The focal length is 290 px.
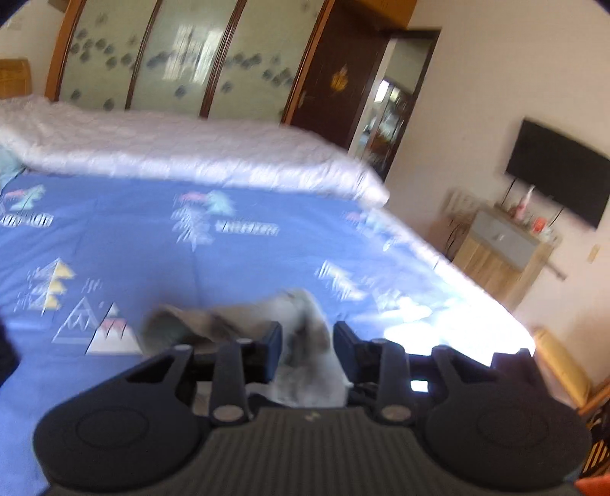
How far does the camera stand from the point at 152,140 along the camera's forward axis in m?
0.897

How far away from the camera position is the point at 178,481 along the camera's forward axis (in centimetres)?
3.7

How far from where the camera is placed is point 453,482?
3.6 centimetres

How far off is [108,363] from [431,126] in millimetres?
2333

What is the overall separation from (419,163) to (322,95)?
1.098 m

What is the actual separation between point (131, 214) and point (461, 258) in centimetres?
147.8

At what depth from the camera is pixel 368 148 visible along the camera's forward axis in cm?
314.4

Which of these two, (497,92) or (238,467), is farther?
(497,92)

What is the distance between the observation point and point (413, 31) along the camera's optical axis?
1.915m

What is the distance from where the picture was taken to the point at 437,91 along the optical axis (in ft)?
5.903

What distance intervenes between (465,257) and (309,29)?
2.068m

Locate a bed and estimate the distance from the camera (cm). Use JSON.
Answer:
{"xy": [126, 244], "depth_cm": 47.7}

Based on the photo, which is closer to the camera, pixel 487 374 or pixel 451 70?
pixel 487 374

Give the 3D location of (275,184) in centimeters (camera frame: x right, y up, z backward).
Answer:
(-13.0, 28.1, -97.0)

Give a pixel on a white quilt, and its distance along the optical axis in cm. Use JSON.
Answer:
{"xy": [183, 153], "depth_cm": 84.3}

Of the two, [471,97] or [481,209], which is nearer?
[481,209]

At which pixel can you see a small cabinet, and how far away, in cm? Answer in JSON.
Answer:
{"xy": [500, 252], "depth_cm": 118.5}

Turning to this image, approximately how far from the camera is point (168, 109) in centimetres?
170.1

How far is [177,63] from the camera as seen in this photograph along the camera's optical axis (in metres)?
1.520

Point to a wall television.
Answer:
(559,172)

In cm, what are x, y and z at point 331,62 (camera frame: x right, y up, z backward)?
(16.4, 182.9, -210.0)
